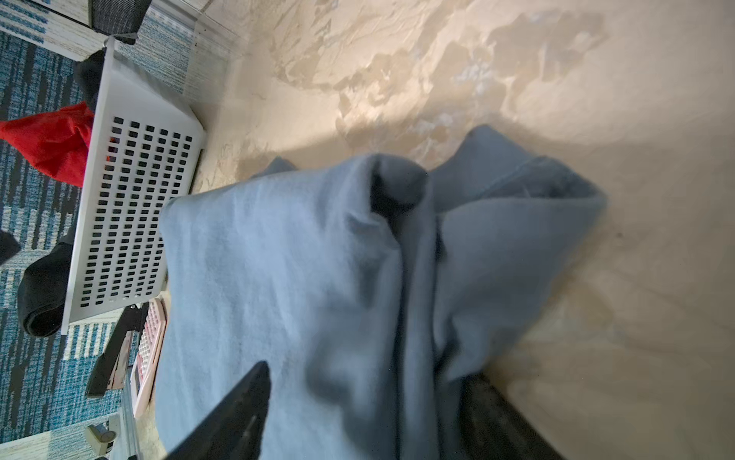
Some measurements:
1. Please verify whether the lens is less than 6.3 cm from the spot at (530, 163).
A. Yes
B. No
B
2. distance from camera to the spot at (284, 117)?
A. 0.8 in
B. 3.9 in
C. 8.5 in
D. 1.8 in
C
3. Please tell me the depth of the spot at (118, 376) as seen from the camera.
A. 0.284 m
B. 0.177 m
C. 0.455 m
C
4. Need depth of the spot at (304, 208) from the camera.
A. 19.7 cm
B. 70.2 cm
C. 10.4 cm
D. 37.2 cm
C
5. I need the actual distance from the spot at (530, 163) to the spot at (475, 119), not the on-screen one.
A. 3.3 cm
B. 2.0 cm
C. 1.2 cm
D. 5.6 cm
A
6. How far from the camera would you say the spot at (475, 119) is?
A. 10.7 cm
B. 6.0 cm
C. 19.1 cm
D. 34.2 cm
A
